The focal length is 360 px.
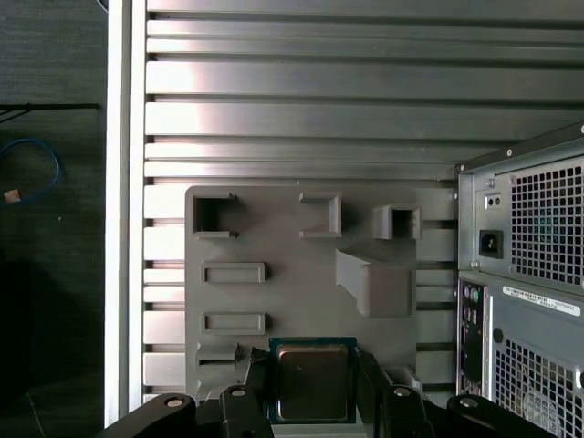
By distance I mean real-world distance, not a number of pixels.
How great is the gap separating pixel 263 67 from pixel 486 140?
0.755 ft

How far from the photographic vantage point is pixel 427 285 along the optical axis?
0.351m

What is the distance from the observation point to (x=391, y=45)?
350 millimetres

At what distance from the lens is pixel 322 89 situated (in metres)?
0.348

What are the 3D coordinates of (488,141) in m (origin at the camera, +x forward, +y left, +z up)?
(0.353, -0.193, 0.080)

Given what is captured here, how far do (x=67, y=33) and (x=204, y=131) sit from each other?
1.210 meters

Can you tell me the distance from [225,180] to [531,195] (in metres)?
0.256

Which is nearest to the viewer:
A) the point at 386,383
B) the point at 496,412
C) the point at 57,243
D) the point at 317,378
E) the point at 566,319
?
the point at 496,412

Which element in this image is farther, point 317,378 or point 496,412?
point 317,378

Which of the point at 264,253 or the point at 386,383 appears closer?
the point at 386,383

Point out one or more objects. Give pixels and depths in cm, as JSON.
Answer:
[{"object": "grey holder plate", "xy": [284, 251], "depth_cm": 33.9}]

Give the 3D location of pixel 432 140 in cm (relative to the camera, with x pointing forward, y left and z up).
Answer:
(35.1, -13.8, 8.2)

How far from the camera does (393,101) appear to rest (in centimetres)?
35.0

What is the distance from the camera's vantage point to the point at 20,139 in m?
1.190

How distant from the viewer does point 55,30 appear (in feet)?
3.907

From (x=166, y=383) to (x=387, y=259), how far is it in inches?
9.50

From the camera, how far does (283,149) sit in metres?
0.347

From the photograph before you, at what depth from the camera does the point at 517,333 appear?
10.00 inches
